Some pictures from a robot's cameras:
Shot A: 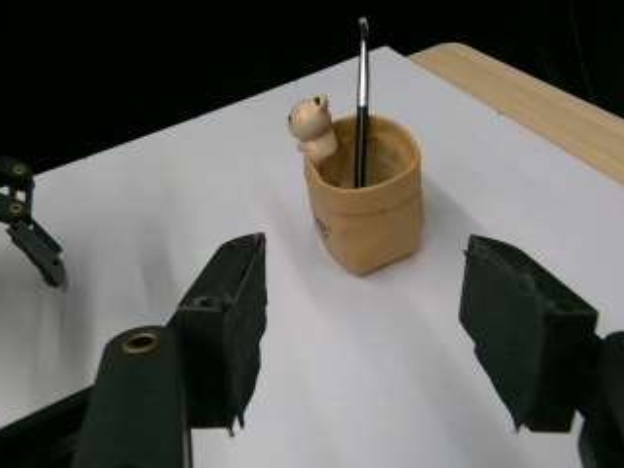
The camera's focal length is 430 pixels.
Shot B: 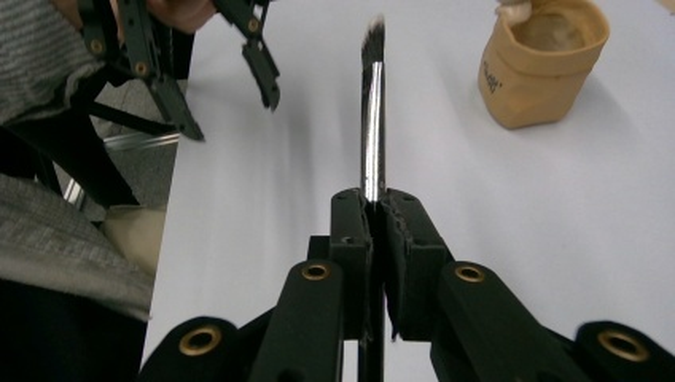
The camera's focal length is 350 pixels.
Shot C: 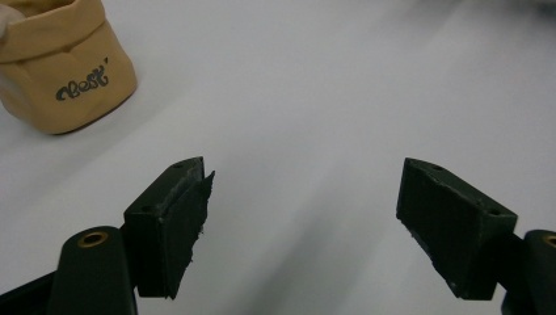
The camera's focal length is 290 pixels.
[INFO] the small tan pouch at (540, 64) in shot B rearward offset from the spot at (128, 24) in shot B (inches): 1.8
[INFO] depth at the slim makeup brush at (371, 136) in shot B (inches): 3.9
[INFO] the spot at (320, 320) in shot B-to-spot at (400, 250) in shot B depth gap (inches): 0.8
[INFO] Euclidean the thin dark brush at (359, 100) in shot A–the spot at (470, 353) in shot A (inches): 6.4
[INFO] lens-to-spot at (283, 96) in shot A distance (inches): 19.0
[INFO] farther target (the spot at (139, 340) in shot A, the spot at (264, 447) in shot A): spot at (264, 447) in shot A
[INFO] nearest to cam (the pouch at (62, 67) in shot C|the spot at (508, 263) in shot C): spot at (508, 263) in shot C
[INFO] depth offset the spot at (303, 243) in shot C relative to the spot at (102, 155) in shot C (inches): -1.0
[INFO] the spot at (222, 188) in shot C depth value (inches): 7.3
